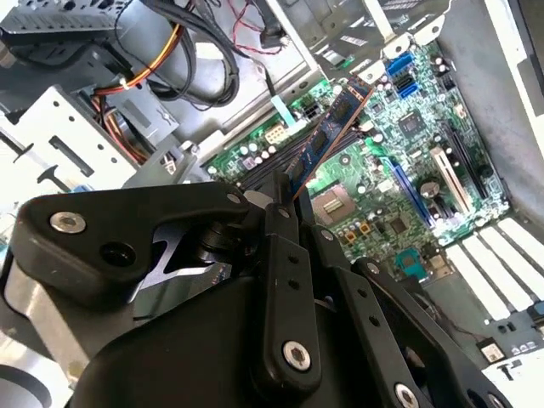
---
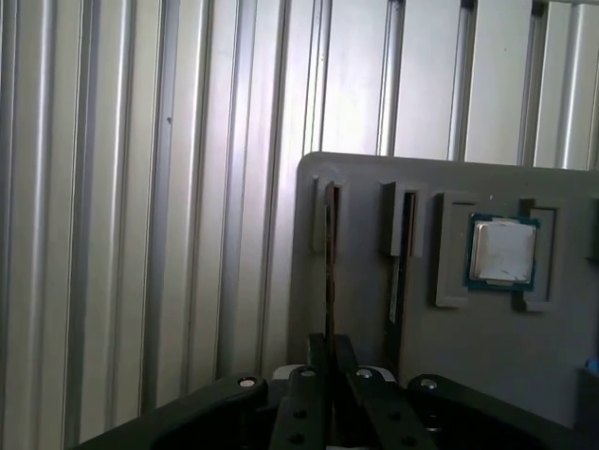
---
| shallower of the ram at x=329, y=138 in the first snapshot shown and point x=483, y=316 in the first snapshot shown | the ram at x=329, y=138 in the first snapshot shown |
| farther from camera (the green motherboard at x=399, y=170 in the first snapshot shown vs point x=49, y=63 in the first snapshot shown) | the green motherboard at x=399, y=170 in the first snapshot shown |
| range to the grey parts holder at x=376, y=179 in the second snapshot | 7.6 inches |
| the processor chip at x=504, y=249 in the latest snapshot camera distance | 7.3 inches |
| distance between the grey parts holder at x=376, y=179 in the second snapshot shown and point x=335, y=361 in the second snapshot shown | 3.9 inches |
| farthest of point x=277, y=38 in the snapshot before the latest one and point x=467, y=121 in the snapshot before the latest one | point x=467, y=121 in the snapshot before the latest one |
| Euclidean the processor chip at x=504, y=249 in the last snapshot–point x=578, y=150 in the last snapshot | 3.0 inches |
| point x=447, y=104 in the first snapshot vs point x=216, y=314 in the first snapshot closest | point x=216, y=314 in the first snapshot |
